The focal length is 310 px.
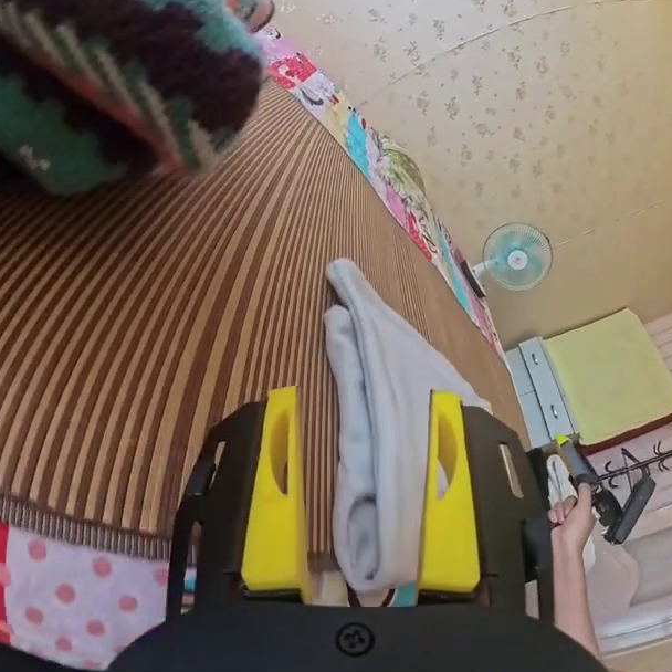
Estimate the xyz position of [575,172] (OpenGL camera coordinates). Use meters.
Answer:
(1.373, 1.061, -1.415)

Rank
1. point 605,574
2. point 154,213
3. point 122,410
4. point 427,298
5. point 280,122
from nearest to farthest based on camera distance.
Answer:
point 122,410 < point 154,213 < point 280,122 < point 427,298 < point 605,574

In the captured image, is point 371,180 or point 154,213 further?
point 371,180

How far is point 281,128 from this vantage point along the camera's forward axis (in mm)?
517

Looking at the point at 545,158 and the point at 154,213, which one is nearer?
the point at 154,213

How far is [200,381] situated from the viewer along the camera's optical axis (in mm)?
193

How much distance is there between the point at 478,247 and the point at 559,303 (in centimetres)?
100.5

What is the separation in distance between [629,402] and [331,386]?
275.3 cm

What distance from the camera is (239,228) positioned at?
296 mm

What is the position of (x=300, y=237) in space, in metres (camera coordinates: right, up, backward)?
(-0.046, 0.124, -0.385)

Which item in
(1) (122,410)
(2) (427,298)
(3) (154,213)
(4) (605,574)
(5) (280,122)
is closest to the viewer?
(1) (122,410)

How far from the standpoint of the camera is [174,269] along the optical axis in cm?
21.5

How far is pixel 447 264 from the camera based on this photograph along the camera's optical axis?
1310 mm

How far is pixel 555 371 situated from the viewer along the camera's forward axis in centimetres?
217.0

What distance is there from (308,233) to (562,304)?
2.63 metres

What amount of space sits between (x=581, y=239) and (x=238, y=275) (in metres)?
2.41

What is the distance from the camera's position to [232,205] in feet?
1.00

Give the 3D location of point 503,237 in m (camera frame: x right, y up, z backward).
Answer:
(0.919, 0.592, -1.580)

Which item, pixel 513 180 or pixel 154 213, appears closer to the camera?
pixel 154 213

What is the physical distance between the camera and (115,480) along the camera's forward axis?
0.12 m

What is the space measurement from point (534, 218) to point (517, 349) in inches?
48.74

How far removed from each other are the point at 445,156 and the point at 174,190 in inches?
66.02

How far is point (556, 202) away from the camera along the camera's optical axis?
1592mm
